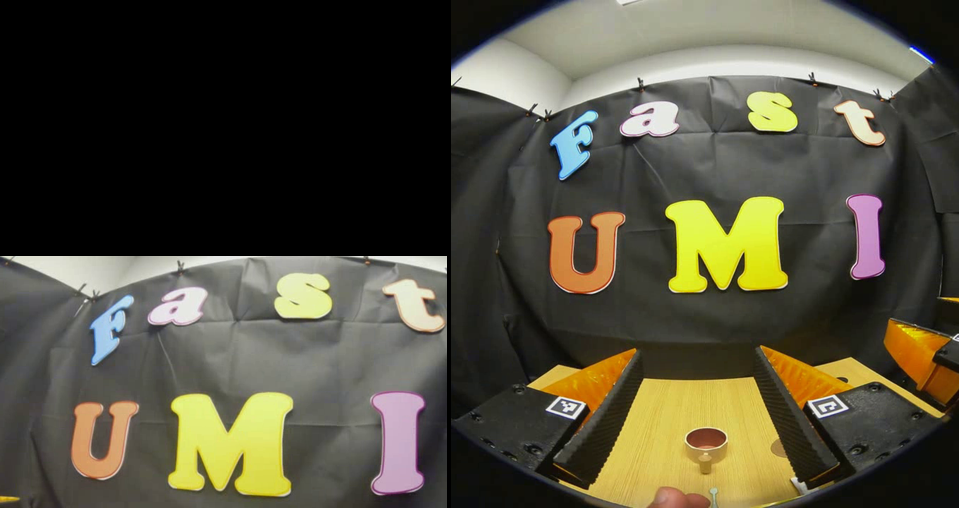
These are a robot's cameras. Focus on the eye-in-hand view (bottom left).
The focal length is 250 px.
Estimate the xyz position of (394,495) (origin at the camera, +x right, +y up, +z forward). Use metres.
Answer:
(0.445, -0.320, 0.462)

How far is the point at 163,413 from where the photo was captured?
77.1 centimetres

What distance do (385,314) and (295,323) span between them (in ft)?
1.032

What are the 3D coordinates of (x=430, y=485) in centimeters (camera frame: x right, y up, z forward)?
(56.3, -28.9, 44.0)

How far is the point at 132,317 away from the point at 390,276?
1.066m

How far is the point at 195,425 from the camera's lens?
714 mm

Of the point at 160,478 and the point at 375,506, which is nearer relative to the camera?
the point at 375,506

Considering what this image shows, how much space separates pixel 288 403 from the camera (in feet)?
2.147

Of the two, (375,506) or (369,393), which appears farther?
(369,393)

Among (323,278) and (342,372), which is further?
(323,278)

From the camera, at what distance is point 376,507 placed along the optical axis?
0.467 meters

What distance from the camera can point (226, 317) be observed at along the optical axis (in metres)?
0.862

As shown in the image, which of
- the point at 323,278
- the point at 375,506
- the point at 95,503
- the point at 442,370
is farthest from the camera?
the point at 323,278

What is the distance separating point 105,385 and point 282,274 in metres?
0.814

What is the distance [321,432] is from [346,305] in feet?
1.701

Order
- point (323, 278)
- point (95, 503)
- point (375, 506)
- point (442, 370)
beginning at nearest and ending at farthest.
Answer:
point (375, 506) → point (442, 370) → point (95, 503) → point (323, 278)

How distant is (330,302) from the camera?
2.518 feet

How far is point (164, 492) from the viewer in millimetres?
653

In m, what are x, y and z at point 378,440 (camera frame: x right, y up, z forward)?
(0.396, -0.155, 0.527)

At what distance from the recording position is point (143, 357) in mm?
896

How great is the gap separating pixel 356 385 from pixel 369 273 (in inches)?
23.22

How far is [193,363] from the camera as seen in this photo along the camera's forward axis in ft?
2.643

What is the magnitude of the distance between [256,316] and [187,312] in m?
0.266
